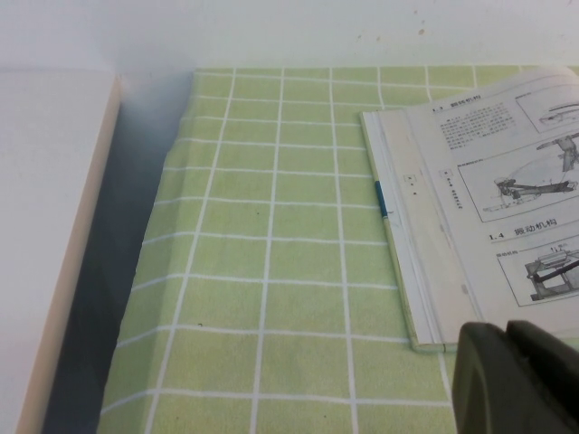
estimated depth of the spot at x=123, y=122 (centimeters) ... 63.2
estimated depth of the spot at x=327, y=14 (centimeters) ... 54.3
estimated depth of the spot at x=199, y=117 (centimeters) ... 51.7
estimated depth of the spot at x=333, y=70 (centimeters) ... 57.8
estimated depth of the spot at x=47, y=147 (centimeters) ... 48.3
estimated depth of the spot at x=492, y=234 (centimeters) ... 36.8
